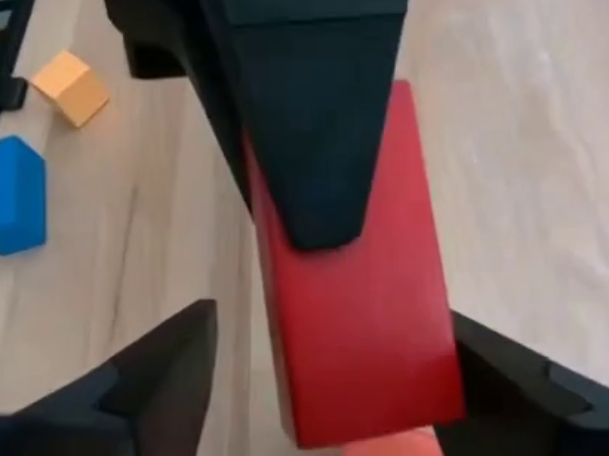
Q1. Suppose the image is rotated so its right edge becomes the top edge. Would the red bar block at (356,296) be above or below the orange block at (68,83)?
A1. above

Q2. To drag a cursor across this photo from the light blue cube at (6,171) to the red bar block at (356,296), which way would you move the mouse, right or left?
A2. right

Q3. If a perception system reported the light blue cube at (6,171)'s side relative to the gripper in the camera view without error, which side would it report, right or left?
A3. left

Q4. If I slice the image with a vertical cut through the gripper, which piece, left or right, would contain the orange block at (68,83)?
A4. left

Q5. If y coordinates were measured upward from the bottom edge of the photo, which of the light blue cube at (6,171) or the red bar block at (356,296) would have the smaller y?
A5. the red bar block

